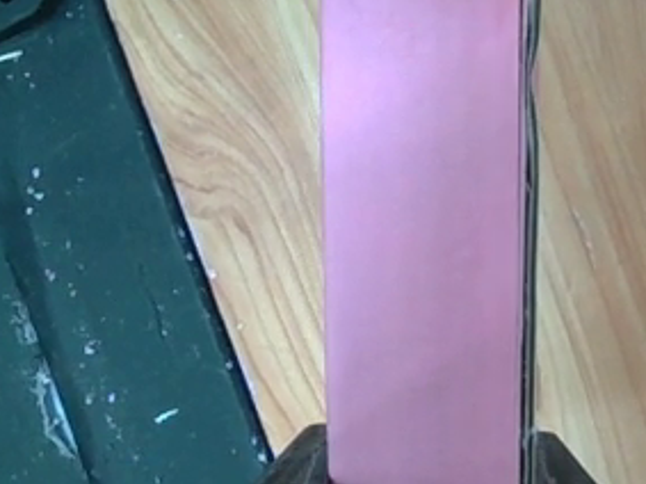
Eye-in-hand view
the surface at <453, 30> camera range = 107 mm
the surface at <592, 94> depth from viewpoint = 287 mm
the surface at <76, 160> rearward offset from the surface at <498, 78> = 234 mm
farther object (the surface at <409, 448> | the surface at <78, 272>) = the surface at <78, 272>
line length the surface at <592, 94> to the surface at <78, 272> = 177 mm
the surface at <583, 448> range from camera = 284 mm
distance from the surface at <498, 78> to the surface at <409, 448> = 42 mm
